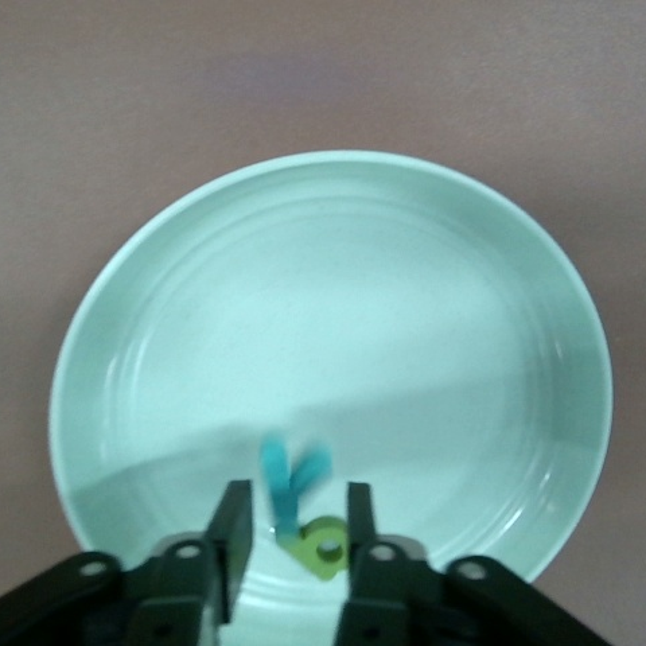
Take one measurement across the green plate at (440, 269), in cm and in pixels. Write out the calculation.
Real size ≈ 19.3 cm
Opposite edges: (55, 479), (595, 308)
Size in pixels = √((595 − 55)² + (479 − 308)²) = 566 px
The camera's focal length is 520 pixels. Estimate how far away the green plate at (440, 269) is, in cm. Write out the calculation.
Depth = focal length × real size / size in pixels = 520 × 19.3 / 566 = 17.7 cm
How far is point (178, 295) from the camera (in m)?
0.180
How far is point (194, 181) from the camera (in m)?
0.180
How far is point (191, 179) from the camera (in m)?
0.180
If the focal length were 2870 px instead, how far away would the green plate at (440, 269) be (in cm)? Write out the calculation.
Depth = focal length × real size / size in pixels = 2870 × 19.3 / 566 = 97.9 cm
